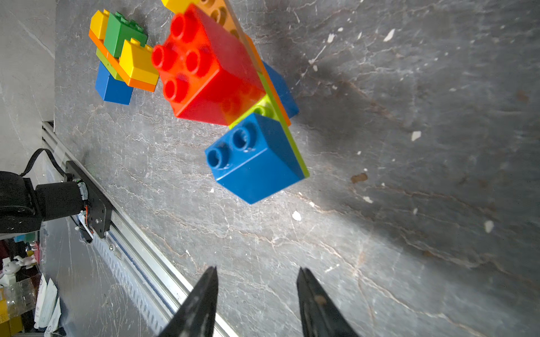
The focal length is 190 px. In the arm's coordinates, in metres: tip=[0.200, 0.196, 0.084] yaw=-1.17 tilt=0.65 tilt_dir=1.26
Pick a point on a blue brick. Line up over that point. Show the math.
Blue brick: at (254, 165)
Going straight down, the gripper lands at: (305, 229)
Error right in the image ≈ 0.002 m
Error up in the image ≈ 0.053 m
Image right, in the arm's axes = (cos(yaw), sin(yaw)) = (cos(-1.17), sin(-1.17)) = (0.390, -0.921)
Image up, in the arm's axes = (-sin(yaw), cos(yaw)) = (0.921, 0.390)
Move = error right · image right + error up · image up = 0.002 · (0.390, -0.921) + 0.053 · (0.921, 0.390) = (0.050, 0.019) m
Goal = tip + move = (0.200, 0.196) + (0.050, 0.019) = (0.250, 0.215) m
Length of the move = √(0.050² + 0.019²) = 0.053 m
Lined up to begin with (within 0.02 m)? 0.053 ≥ 0.02, so no
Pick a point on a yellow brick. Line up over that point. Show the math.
Yellow brick: at (135, 57)
Going straight down, the gripper lands at: (305, 229)
Error right in the image ≈ -0.191 m
Error up in the image ≈ 0.164 m
Image right, in the arm's axes = (cos(yaw), sin(yaw)) = (cos(-1.17), sin(-1.17)) = (0.390, -0.921)
Image up, in the arm's axes = (-sin(yaw), cos(yaw)) = (0.921, 0.390)
Move = error right · image right + error up · image up = -0.191 · (0.390, -0.921) + 0.164 · (0.921, 0.390) = (0.077, 0.240) m
Goal = tip + move = (0.200, 0.196) + (0.077, 0.240) = (0.277, 0.436) m
Length of the move = √(0.077² + 0.240²) = 0.252 m
Lined up to begin with (within 0.02 m)? 0.252 ≥ 0.02, so no
